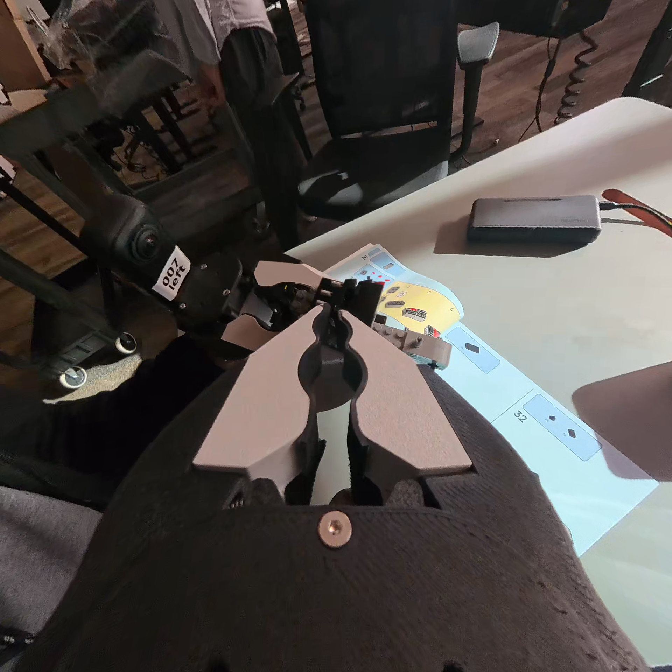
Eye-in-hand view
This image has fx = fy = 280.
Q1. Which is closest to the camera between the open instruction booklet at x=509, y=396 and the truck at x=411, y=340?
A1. The truck.

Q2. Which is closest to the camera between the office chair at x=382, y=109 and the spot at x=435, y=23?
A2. The spot at x=435, y=23.

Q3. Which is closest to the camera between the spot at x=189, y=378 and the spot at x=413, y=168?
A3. The spot at x=189, y=378.

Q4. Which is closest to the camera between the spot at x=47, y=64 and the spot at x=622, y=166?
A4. The spot at x=622, y=166.

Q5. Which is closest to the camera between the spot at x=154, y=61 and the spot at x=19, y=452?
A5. The spot at x=19, y=452.

